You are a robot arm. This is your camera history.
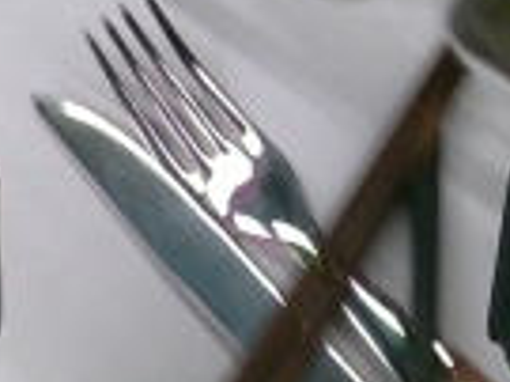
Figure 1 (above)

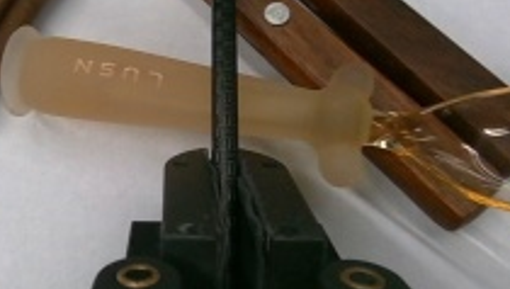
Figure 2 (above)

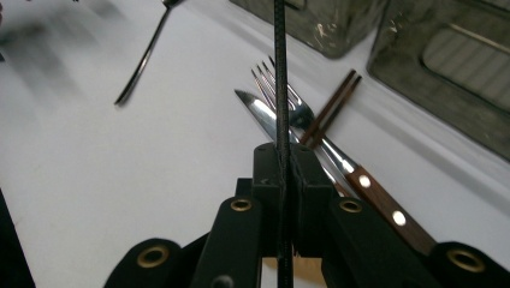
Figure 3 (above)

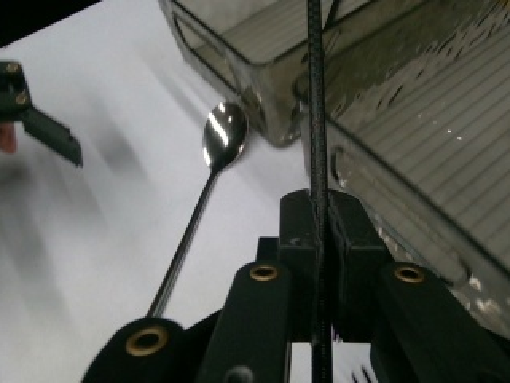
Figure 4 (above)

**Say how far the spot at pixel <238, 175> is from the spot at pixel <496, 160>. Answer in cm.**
17.2cm

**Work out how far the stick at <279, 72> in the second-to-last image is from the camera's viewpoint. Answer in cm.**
10.2cm

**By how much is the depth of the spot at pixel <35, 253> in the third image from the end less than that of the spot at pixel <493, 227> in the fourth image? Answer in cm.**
8.1cm

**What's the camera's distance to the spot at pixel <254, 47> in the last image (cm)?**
31.6cm

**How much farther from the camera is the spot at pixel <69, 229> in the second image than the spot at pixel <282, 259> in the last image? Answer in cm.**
3.9cm

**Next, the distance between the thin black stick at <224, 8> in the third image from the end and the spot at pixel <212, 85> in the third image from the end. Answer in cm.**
1.9cm

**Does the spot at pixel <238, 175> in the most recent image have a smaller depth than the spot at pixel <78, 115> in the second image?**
nope

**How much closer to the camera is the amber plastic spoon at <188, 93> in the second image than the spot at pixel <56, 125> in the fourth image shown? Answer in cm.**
12.9cm

